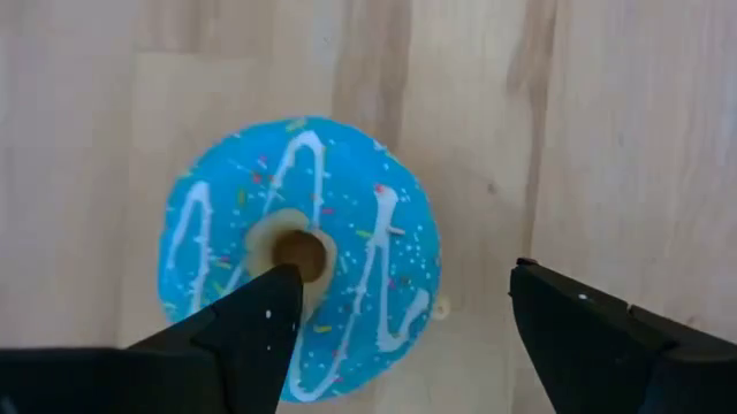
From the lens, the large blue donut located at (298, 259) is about 0.10 meters away.
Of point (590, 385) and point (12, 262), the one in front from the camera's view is point (590, 385).
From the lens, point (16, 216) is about 0.15 meters away.
